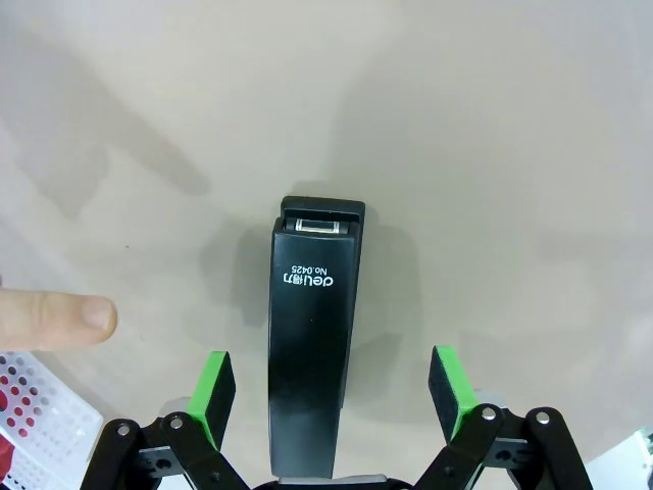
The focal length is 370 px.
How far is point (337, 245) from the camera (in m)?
0.118
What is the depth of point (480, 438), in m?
0.084
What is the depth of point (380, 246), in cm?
15.2
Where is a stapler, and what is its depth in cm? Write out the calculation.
Location: (314, 287)
Edge pixels: (268, 336), (350, 344)
Size in the image = sqrt((350 - 268)^2 + (344 - 336)^2) = 82 px
Actual size: about 2.9 cm
Depth = focal length * actual size / size in the image = 370 * 2.9 / 82 = 13.1 cm
